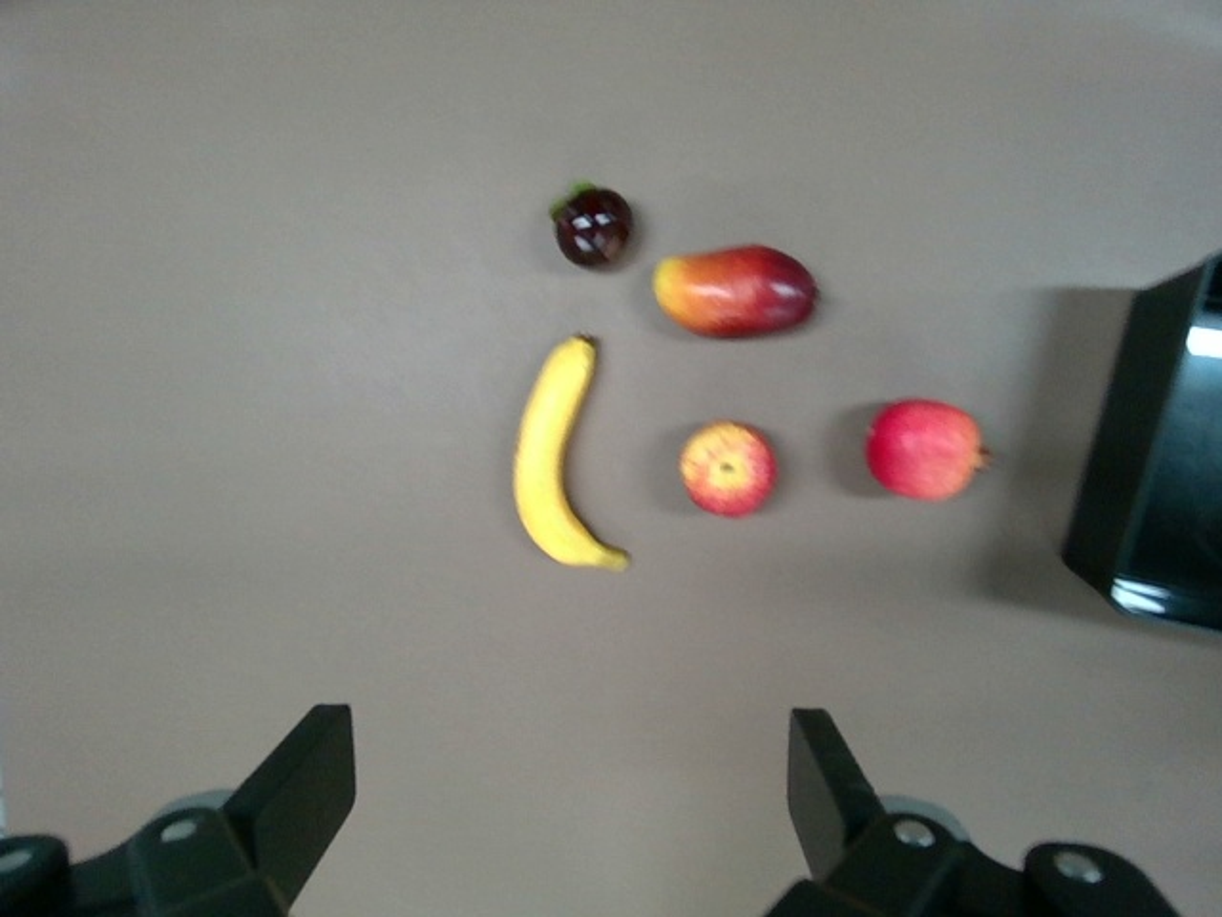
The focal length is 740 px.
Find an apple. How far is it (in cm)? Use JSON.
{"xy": [728, 463], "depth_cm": 54.2}
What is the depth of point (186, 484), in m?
0.659
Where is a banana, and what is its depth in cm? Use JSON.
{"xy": [548, 520], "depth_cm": 59.1}
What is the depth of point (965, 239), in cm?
56.5
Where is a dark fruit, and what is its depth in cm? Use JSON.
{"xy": [592, 218], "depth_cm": 54.8}
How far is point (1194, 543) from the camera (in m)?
0.567
